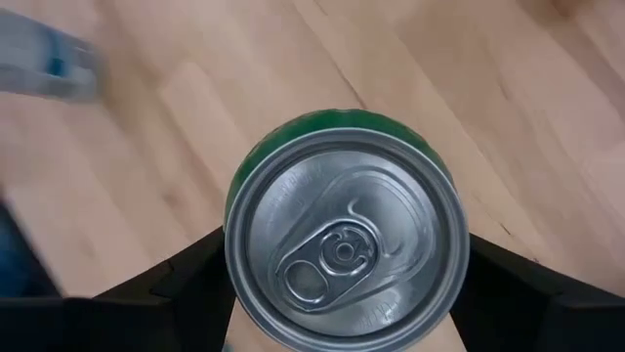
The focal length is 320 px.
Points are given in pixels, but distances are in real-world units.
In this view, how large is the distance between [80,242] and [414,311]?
33.6 cm

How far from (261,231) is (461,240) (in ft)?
0.158

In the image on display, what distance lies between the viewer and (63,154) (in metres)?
0.300

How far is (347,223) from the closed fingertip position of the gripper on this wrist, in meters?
0.034

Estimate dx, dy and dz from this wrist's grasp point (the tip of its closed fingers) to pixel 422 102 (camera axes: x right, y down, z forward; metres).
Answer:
(0.072, -0.073, 0.121)

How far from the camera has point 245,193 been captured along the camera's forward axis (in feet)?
0.252

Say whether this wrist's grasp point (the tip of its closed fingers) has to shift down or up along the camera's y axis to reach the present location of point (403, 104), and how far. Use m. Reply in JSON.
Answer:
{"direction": "up", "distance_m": 0.073}

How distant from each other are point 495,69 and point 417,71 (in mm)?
52

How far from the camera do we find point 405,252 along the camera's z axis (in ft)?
0.248

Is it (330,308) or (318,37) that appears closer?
(330,308)

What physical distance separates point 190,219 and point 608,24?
33.5 centimetres

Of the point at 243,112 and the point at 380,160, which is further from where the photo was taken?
the point at 243,112

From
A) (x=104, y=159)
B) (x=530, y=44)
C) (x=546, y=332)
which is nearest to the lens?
(x=546, y=332)

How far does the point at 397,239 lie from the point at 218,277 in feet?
0.149

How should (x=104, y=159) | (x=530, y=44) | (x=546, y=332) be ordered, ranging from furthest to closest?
(x=104, y=159) → (x=530, y=44) → (x=546, y=332)

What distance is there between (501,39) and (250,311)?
240mm

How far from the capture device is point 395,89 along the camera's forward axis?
0.233m

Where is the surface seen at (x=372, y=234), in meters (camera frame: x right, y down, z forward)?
(0.015, 0.013, 0.075)

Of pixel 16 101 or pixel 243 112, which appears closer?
pixel 243 112

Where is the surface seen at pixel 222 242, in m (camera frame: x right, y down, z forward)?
(-0.024, 0.017, 0.086)

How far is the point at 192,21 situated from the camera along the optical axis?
0.863ft

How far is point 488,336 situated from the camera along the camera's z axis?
0.075m

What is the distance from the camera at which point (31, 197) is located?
311 millimetres

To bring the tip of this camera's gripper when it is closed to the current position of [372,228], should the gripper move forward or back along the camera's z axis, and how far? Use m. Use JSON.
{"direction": "back", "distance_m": 0.034}

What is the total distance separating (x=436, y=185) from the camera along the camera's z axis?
74mm

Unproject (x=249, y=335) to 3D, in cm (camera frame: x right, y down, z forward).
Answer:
(-5.2, 13.7, 27.1)

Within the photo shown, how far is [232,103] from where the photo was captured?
261mm
